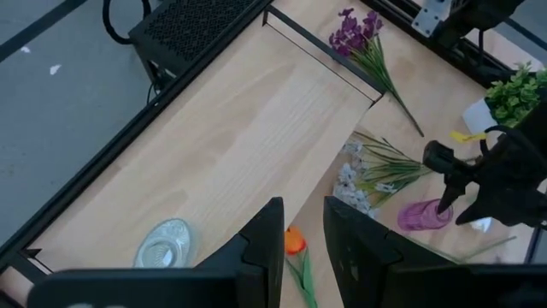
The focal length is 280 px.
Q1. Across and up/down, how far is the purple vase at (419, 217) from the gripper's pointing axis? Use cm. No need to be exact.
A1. Move 23 cm to the right and 20 cm down.

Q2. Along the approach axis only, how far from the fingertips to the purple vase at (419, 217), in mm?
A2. 309 mm ahead.

